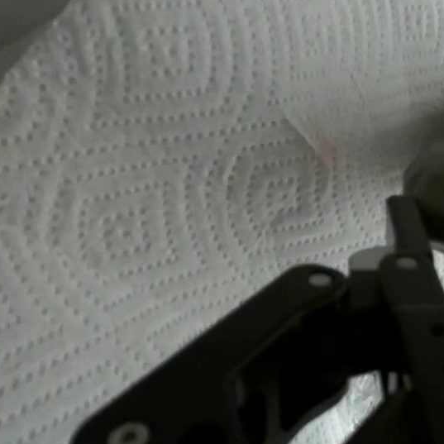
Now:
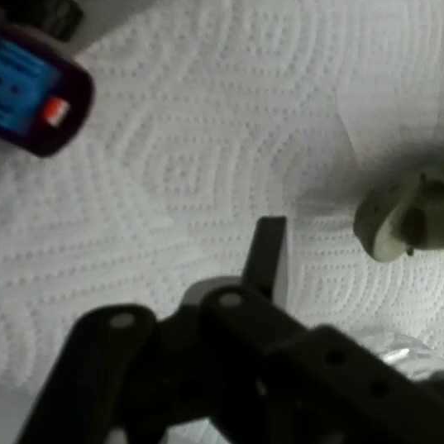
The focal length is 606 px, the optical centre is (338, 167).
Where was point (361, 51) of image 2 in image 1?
[296, 44]
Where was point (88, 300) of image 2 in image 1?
[44, 411]
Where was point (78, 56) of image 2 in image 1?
out of view
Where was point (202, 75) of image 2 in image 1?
[115, 119]
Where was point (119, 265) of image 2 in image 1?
[76, 358]
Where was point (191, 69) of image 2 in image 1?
[99, 116]
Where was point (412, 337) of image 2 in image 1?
hidden
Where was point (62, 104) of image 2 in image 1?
out of view
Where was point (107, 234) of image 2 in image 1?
[50, 328]
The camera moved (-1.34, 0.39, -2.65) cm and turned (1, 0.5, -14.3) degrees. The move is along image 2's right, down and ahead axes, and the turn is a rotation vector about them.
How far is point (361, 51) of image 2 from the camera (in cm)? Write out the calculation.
Match in image 1: (296, 44)
Lens distortion: small
Without the rotation = (296, 44) rotated by (-1, -0.5, 14.3) degrees = (321, 48)
Parallax in x = 321 − 361 = -40 px
Pixels from centre = 321 − 338 = -17 px
Depth = (focal length × move right − pixels from centre × move ahead) ÷ parallax = (606 × (-1.34) − (-17) × (-2.65)) ÷ (-40) = (-812.04 − 45.05) ÷ (-40) = -857.09 ÷ (-40) = 21.4 cm
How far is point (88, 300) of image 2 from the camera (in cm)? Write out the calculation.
Match in image 1: (44, 411)
Lens distortion: small
Without the rotation = (44, 411) rotated by (-1, -0.5, 14.3) degrees = (-17, 342)
Parallax in x = -17 − 88 = -105 px
Pixels from centre = -17 − 338 = -355 px
Depth = (focal length × move right − pixels from centre × move ahead) ÷ parallax = (606 × (-1.34) − (-355) × (-2.65)) ÷ (-105) = (-812.04 − 940.75) ÷ (-105) = -1752.79 ÷ (-105) = 16.7 cm
